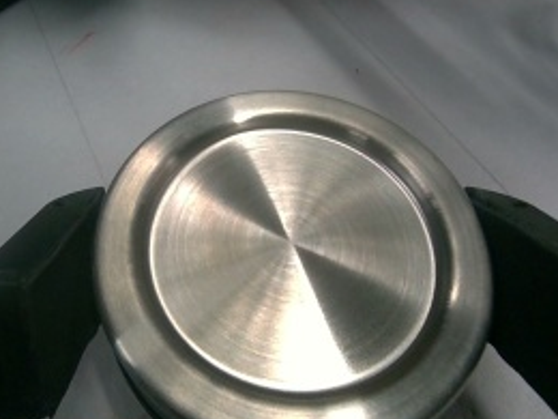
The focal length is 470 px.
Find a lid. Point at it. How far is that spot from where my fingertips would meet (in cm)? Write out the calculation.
Where the fingertips would meet: at (276, 215), depth ≈ 11.2 cm
Lid: at (292, 271), depth ≈ 7.7 cm
Ahead = object depth − fingertip depth = 7.7 − 11.2 = -3.5 cm
Right of the fingertips ≈ 0.0 cm
Down from the fingertips ≈ 0.7 cm
Total distance = √(ahead² + right² + down²) = √((-3.5)² + 0.0² + 0.7²) = 3.6 cm
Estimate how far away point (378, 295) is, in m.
0.07
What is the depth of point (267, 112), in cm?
9.1
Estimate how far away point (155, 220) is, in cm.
8.1
